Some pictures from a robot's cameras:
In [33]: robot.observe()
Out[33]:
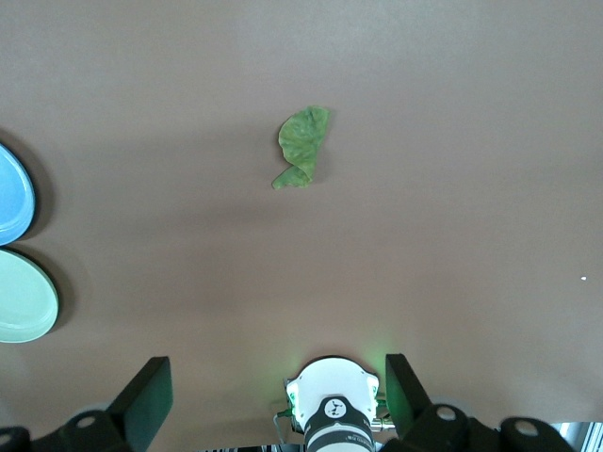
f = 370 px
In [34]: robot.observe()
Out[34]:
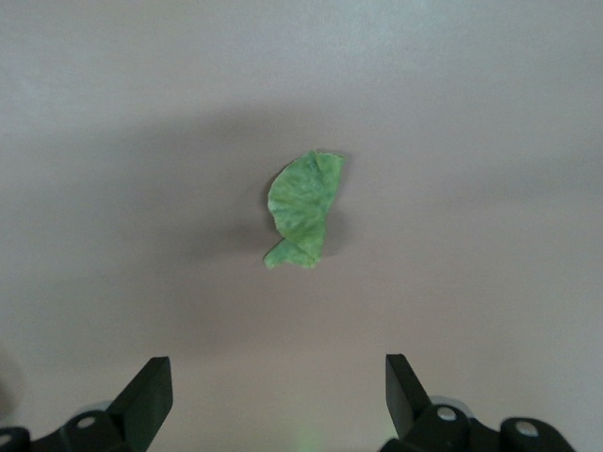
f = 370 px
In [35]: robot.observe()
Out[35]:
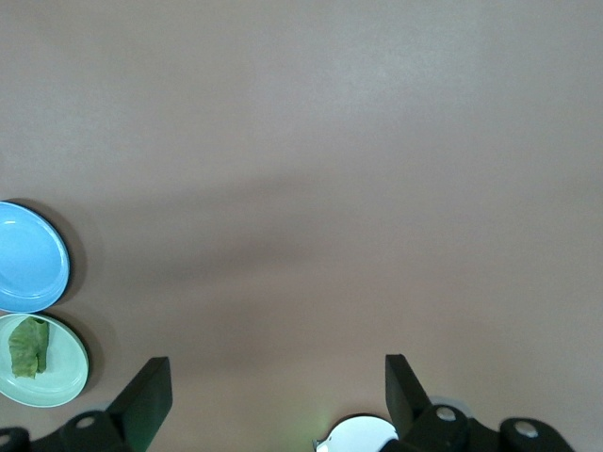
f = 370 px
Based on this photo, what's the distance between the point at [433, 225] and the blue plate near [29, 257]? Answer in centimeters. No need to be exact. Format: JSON {"value_cm": 68}
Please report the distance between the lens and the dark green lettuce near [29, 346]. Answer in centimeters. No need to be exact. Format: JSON {"value_cm": 65}
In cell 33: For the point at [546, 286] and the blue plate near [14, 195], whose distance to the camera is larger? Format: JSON {"value": "point at [546, 286]"}
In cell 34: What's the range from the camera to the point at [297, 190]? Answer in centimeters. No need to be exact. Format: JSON {"value_cm": 37}
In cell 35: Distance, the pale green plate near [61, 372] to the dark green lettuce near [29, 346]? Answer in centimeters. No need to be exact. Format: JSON {"value_cm": 7}
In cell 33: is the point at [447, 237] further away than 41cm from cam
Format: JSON {"value": true}
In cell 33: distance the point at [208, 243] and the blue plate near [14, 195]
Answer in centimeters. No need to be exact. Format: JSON {"value_cm": 31}
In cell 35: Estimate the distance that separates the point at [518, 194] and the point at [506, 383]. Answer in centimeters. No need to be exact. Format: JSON {"value_cm": 35}
